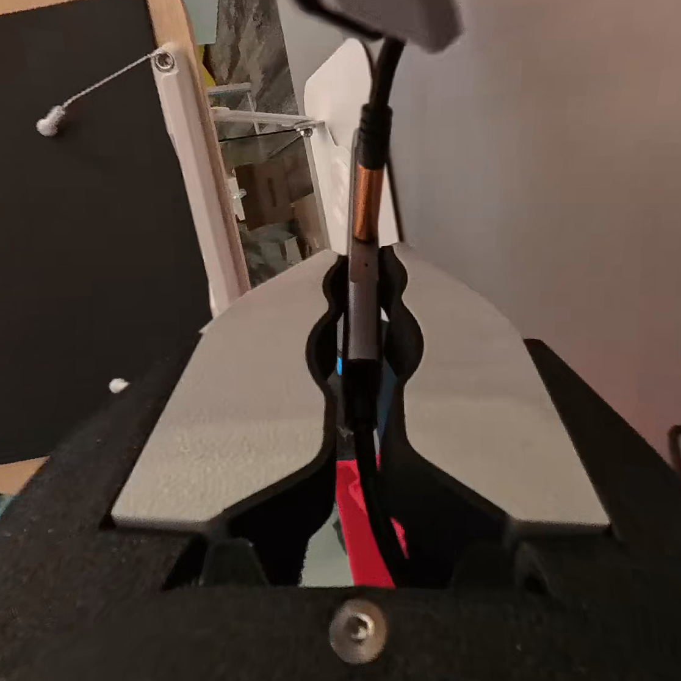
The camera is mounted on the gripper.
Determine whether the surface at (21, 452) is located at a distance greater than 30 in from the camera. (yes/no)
no
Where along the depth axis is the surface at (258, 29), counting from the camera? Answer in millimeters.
3015
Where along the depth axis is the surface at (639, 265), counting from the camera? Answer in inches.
7.2
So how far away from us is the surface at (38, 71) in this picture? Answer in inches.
11.6
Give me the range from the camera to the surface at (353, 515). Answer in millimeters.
332
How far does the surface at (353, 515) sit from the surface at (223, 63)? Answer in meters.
4.982
